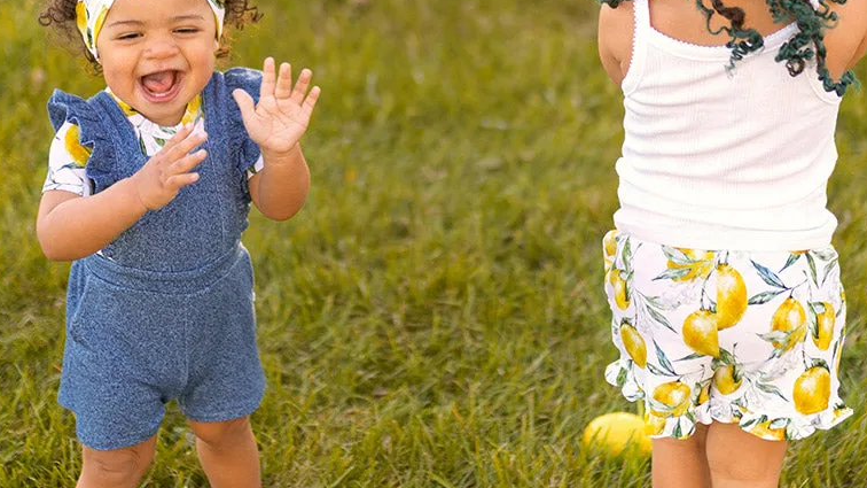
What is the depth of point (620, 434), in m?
3.004
